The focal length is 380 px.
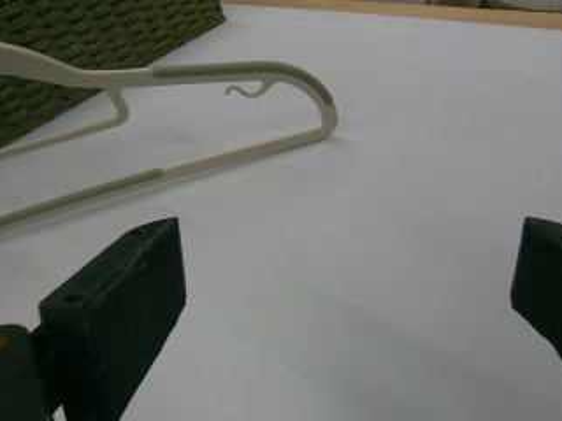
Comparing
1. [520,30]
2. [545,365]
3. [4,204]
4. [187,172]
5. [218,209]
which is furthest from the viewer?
[520,30]

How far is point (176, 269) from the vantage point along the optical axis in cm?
9.1

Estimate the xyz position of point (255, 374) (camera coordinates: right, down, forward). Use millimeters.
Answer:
(-11, 75, 175)

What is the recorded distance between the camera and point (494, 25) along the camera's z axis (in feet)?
1.207

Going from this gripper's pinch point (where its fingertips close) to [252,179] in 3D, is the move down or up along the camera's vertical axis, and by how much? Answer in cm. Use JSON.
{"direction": "up", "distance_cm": 2.8}

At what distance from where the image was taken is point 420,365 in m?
0.160

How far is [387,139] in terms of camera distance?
27.4 cm

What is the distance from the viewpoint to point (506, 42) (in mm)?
339

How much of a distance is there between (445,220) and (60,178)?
11.85 inches

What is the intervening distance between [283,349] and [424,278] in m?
0.079

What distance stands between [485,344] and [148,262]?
0.149 meters

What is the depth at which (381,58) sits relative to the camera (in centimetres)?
36.4

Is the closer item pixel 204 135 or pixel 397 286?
pixel 397 286

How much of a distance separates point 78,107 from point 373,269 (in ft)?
1.222

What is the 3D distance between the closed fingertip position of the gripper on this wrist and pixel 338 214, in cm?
12.3

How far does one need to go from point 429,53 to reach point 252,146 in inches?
8.00

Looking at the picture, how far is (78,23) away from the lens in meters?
0.401

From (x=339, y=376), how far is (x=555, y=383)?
8.7 centimetres

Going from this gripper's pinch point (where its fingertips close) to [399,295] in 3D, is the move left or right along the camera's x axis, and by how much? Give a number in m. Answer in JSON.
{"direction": "right", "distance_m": 0.040}

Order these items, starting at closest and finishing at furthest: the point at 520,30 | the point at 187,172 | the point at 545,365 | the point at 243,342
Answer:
the point at 545,365
the point at 243,342
the point at 187,172
the point at 520,30

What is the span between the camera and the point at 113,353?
0.224ft

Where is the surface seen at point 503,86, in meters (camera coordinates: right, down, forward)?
(0.178, -0.100, 0.290)

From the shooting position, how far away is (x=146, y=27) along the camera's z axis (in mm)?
454

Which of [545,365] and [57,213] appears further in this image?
[57,213]

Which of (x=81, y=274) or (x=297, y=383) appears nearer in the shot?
(x=81, y=274)

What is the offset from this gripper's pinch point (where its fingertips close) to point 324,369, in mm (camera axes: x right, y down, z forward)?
(1, 64, 58)

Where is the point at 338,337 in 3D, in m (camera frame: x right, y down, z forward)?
(0.027, 0.060, 0.178)
